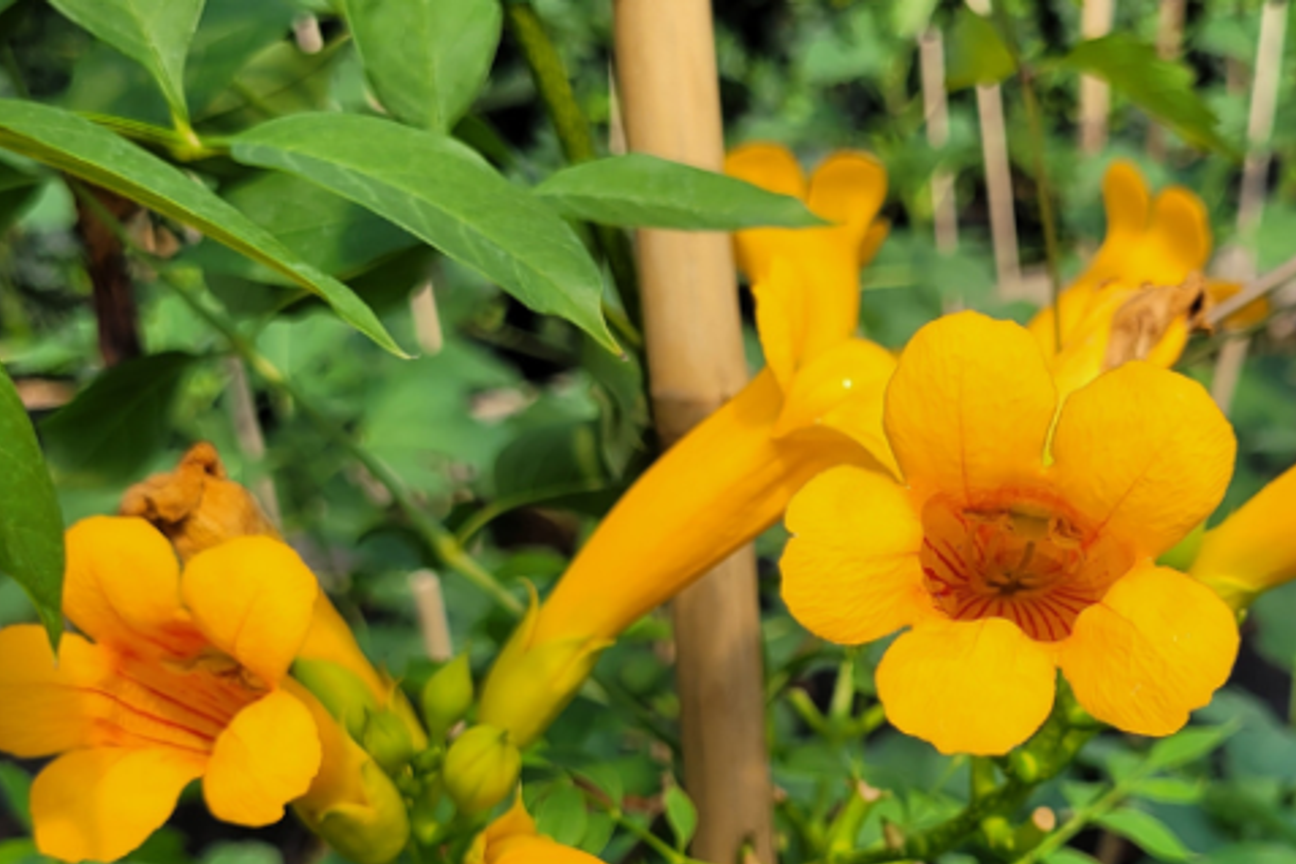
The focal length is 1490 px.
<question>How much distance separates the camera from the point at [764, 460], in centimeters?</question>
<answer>19 centimeters.</answer>
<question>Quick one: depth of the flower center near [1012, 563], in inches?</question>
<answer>8 inches.</answer>
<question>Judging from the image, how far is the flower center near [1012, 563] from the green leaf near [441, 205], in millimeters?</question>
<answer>91 millimeters.</answer>
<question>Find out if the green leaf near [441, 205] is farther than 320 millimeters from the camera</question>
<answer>Nope.</answer>
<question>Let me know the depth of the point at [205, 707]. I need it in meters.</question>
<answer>0.20 meters.</answer>
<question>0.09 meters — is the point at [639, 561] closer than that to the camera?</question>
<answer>Nope.</answer>
